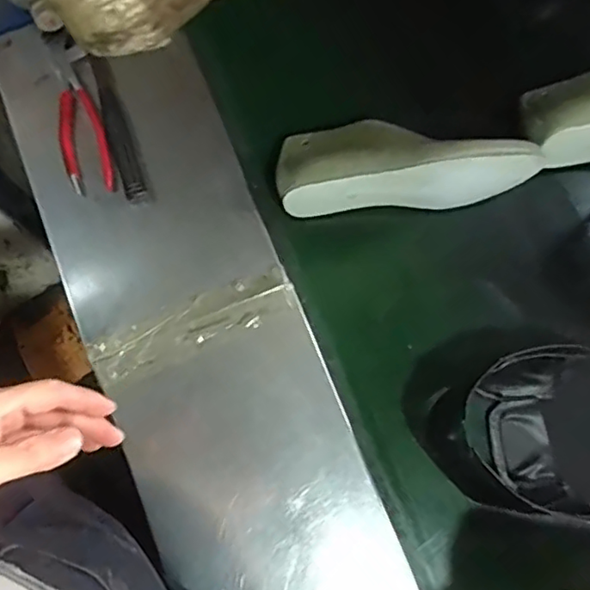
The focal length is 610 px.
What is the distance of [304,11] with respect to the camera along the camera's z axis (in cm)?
85.9

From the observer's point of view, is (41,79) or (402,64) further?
(402,64)

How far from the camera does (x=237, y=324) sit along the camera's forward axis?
639 millimetres

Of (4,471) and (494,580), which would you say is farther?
(494,580)

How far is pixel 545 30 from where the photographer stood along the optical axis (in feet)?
2.695

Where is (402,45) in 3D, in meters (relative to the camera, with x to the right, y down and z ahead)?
(0.155, -0.361, 0.884)

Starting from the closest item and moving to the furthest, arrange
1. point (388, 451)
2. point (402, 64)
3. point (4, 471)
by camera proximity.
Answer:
point (4, 471) < point (388, 451) < point (402, 64)

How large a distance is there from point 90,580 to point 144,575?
85 mm

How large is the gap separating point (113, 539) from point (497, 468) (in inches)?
15.25

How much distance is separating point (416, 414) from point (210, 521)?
0.235m

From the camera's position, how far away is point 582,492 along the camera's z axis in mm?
649

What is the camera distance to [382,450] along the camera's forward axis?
0.655 meters

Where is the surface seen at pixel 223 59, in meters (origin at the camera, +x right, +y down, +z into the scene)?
(-0.103, -0.336, 0.873)

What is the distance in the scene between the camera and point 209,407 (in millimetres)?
629

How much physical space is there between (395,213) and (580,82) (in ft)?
0.837

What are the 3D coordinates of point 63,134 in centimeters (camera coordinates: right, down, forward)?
(-26.2, -18.2, 69.2)

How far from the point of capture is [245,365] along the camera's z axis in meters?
0.633

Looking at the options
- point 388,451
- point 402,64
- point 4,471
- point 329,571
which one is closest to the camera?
point 4,471

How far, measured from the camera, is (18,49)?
71.7cm

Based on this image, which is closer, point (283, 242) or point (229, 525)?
point (229, 525)

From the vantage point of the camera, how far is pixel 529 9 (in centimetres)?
81.7

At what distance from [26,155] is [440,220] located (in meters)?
0.476

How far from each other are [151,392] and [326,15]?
58.3cm
